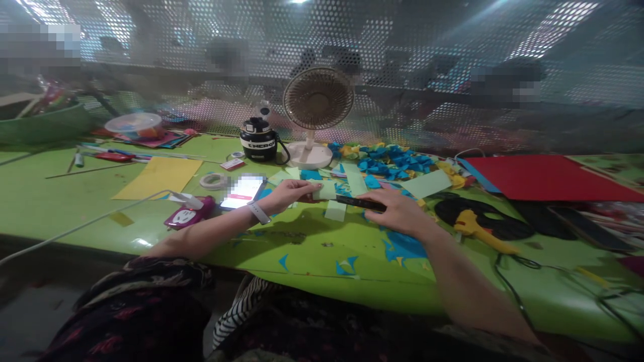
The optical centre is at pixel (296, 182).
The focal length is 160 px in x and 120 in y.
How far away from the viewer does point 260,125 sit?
0.456 metres

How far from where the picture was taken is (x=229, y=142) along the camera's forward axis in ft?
2.148

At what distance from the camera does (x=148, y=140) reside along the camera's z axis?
610mm

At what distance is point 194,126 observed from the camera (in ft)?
2.214

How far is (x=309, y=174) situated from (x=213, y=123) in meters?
0.532

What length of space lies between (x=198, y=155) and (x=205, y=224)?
1.389ft

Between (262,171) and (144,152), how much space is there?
1.420ft

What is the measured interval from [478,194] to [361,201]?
0.489 m

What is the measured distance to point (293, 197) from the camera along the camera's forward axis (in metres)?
0.294

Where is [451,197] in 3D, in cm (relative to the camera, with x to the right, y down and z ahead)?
(44.9, 5.8, 45.5)

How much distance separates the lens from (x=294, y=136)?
2.191ft

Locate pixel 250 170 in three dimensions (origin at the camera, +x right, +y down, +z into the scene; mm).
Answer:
(-159, -55, 526)

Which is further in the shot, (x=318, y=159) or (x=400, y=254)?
(x=318, y=159)

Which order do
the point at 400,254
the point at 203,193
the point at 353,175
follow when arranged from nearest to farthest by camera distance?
the point at 400,254, the point at 203,193, the point at 353,175

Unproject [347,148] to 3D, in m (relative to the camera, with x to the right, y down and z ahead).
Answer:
(0.194, -0.177, 0.613)

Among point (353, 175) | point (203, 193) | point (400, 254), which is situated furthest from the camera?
point (353, 175)

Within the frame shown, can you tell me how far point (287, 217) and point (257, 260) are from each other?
0.415 feet

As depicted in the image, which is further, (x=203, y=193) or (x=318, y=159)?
(x=318, y=159)

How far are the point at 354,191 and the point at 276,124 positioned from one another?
556mm

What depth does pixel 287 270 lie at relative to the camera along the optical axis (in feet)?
0.937

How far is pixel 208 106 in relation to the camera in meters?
0.848

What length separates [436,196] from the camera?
46.8 centimetres
